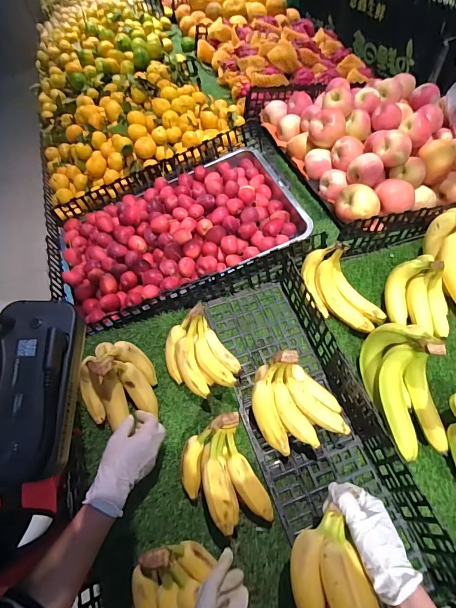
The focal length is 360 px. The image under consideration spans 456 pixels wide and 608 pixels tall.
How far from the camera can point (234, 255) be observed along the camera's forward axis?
0.828 meters

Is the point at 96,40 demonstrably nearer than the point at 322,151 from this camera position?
No

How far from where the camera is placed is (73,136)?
3.557 ft

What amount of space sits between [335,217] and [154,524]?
75.2 centimetres

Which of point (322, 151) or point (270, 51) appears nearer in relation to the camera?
point (322, 151)

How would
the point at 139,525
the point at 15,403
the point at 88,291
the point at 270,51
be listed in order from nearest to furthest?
1. the point at 15,403
2. the point at 139,525
3. the point at 88,291
4. the point at 270,51

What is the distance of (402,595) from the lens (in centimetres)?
39.3

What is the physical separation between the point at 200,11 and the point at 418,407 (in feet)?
6.718

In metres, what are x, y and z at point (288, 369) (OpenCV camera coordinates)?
(0.106, 0.115, 0.628)

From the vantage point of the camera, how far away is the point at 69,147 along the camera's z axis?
1.091 meters

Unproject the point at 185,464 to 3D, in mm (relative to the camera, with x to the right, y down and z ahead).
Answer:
(-71, 271, 602)

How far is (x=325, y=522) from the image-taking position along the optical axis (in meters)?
0.456

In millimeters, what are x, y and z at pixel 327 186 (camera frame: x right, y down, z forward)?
(254, -302, 915)

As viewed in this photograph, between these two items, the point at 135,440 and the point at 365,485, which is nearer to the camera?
the point at 135,440

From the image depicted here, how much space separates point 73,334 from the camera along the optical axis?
0.723 feet

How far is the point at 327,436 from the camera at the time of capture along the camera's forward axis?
25.73 inches

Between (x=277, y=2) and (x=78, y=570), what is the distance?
2.212m

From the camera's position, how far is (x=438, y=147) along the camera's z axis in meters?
0.868

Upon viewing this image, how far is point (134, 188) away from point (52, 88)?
753 mm

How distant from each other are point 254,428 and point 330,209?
567 mm

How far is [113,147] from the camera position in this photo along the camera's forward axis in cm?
101.8

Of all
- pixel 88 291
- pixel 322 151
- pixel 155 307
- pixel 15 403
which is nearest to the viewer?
pixel 15 403

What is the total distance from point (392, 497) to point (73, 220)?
0.969 metres
